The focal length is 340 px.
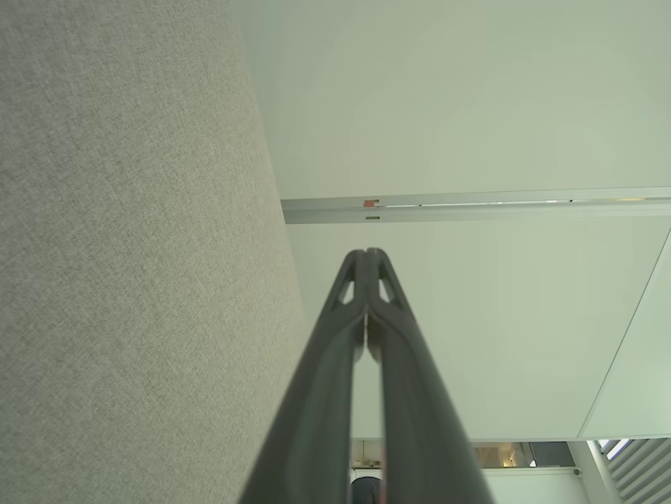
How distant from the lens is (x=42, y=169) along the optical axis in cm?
15.0

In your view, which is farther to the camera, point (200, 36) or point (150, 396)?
point (200, 36)

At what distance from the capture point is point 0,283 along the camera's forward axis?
13.7cm

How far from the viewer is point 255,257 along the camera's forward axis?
37.5 cm

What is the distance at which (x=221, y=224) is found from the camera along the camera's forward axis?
0.301 m

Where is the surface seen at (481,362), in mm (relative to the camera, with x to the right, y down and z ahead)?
(462, 348, 1058)

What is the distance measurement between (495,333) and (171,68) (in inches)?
40.21

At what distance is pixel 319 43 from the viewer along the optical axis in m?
0.636

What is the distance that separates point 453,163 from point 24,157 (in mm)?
726

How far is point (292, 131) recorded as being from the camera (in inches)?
28.97

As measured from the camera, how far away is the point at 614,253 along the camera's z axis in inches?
31.11

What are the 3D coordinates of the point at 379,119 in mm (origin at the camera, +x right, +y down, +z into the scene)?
(92, -278, 701)

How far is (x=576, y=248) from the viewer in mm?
798

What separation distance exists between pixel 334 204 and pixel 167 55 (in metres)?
0.605

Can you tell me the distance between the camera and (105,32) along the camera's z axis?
17.7cm

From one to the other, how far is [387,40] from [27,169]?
0.641 meters

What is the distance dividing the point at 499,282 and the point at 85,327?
906mm

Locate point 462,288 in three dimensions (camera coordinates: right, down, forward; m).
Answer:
(0.345, 0.098, 0.912)

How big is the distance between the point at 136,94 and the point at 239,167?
14.0 cm

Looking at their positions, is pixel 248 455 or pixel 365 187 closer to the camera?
pixel 248 455

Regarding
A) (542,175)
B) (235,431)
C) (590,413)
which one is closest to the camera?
(235,431)

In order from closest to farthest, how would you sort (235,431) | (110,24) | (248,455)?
(110,24), (235,431), (248,455)

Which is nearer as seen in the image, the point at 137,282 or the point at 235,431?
the point at 137,282
